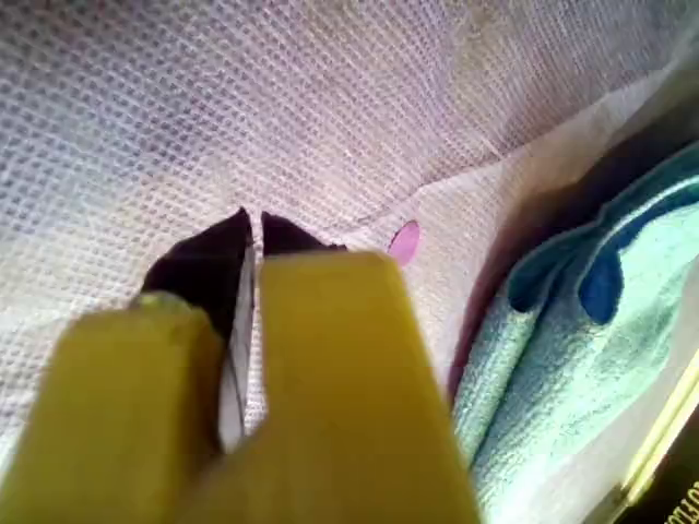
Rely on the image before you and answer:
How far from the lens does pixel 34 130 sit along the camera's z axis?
74mm

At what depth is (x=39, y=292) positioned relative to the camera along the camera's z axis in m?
0.086

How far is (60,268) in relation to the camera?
0.283ft

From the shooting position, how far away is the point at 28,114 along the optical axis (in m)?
0.072

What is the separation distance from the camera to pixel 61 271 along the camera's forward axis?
87mm

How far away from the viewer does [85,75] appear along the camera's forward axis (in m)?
0.073

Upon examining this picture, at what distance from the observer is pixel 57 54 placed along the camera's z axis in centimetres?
7.0

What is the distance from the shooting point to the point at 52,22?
68 millimetres

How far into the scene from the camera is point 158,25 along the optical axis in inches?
2.96
